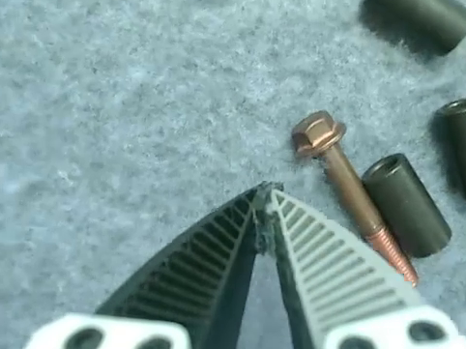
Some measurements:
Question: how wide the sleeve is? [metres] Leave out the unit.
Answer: 0.02

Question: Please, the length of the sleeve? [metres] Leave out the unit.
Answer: 0.04

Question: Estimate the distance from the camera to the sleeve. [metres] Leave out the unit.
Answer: 0.15

